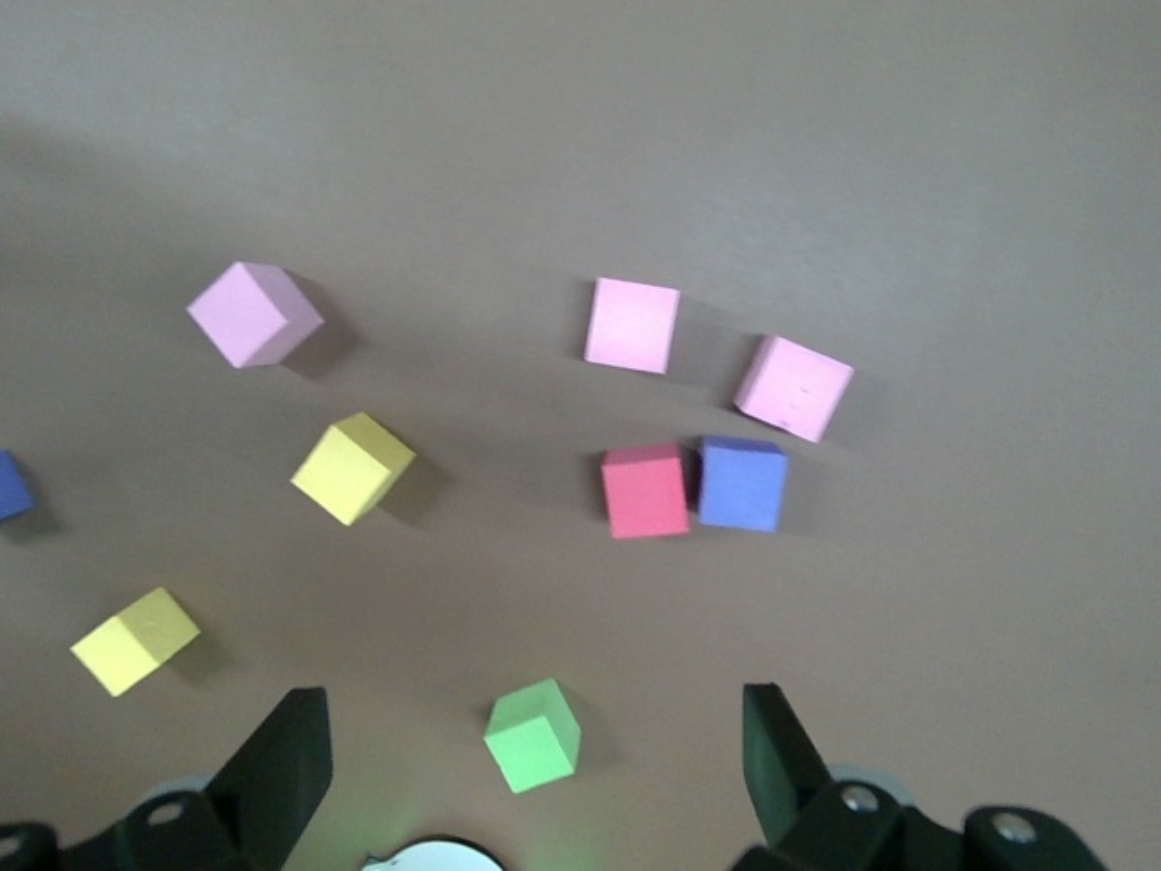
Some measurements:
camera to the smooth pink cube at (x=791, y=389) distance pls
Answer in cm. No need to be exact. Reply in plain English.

Measured from the camera, the smooth pink cube at (x=791, y=389) is 52 centimeters away.

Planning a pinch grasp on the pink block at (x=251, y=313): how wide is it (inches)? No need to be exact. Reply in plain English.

The breadth of the pink block at (x=251, y=313) is about 3 inches.

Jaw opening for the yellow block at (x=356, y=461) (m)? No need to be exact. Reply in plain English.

A grasp on the yellow block at (x=356, y=461) requires a jaw opening of about 0.07 meters.

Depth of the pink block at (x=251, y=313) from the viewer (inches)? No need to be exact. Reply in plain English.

In this image, the depth of the pink block at (x=251, y=313) is roughly 21 inches.

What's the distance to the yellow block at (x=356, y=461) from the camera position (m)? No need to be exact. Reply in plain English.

The yellow block at (x=356, y=461) is at a depth of 0.56 meters.

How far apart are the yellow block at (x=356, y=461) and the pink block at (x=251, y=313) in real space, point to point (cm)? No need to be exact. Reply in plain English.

A straight line from the yellow block at (x=356, y=461) to the pink block at (x=251, y=313) would be 14 centimeters long.

